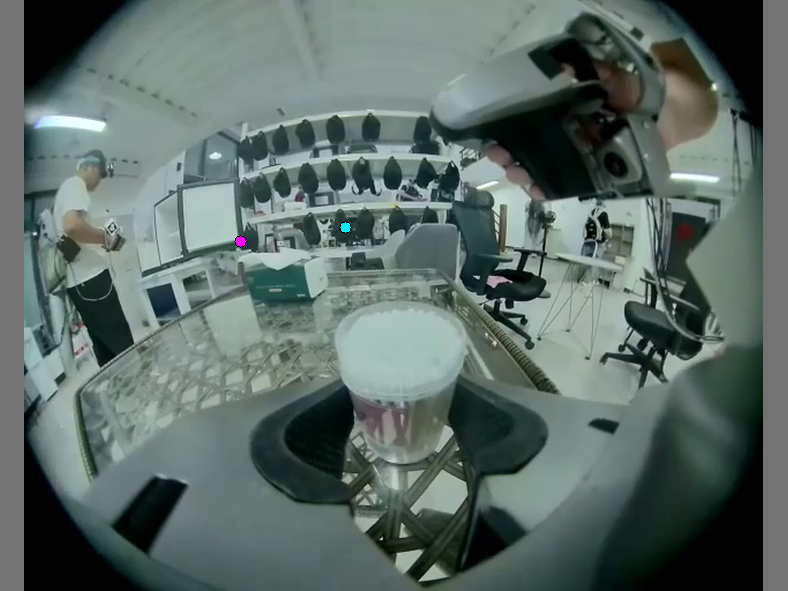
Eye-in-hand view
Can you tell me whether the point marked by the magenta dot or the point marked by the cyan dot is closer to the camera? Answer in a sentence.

Comparing the point marked by the magenta dot and the point marked by the cyan dot, the smaller distance from the camera belongs to the point marked by the magenta dot.

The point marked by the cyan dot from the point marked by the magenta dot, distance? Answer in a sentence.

The distance of the point marked by the cyan dot from the point marked by the magenta dot is about 0.77 m.

